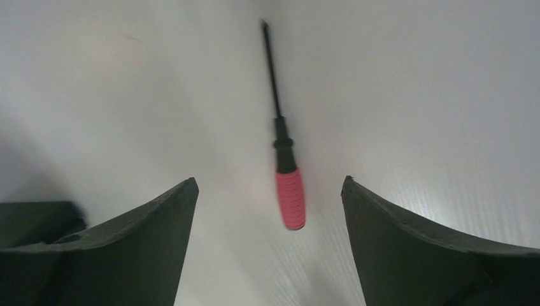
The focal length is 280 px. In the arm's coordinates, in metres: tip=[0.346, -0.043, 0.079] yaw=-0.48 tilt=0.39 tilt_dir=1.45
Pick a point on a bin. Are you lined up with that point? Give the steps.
Bin: pixel (39, 220)
Spot straight below the gripper: (282, 134)
Offset right in the picture ~ -0.220 m
Offset up in the picture ~ -0.090 m
Picture right, in the arm's axes = (cos(yaw), sin(yaw)) = (cos(-0.48), sin(-0.48)) = (0.887, -0.462)
Picture up, in the arm's axes = (-sin(yaw), cos(yaw)) = (0.462, 0.887)
Move = offset right * picture right + offset up * picture up = -0.220 * (0.887, -0.462) + (-0.090) * (0.462, 0.887) = (-0.237, 0.022) m
Goal = tip + move = (0.346, -0.043) + (-0.237, 0.022) = (0.109, -0.021) m
Distance to move = sqrt((-0.237)**2 + 0.022**2) = 0.238 m
Lined up (within 0.02 m)? 0.238 >= 0.02, so no
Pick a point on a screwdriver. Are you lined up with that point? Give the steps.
Screwdriver: pixel (288, 185)
Spot straight below the gripper: (282, 134)
Offset right in the picture ~ 0.006 m
Offset up in the picture ~ -0.040 m
Picture right, in the arm's axes = (cos(yaw), sin(yaw)) = (cos(-0.48), sin(-0.48)) = (0.887, -0.462)
Picture up, in the arm's axes = (-sin(yaw), cos(yaw)) = (0.462, 0.887)
Move = offset right * picture right + offset up * picture up = 0.006 * (0.887, -0.462) + (-0.040) * (0.462, 0.887) = (-0.013, -0.038) m
Goal = tip + move = (0.346, -0.043) + (-0.013, -0.038) = (0.333, -0.081) m
Distance to move = sqrt((-0.013)**2 + (-0.038)**2) = 0.040 m
Lined up (within 0.02 m)? 0.040 >= 0.02, so no
